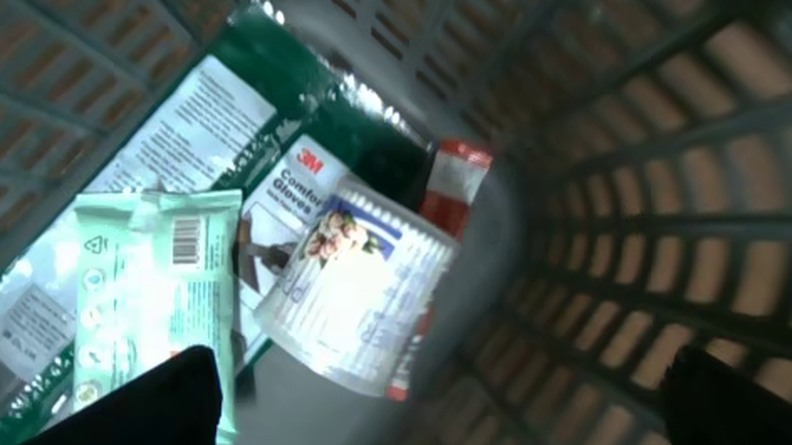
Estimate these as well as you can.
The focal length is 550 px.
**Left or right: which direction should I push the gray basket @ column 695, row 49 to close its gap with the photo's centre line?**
left

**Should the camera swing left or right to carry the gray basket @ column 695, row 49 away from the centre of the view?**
left

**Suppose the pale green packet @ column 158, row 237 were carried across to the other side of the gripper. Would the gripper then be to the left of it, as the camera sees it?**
yes

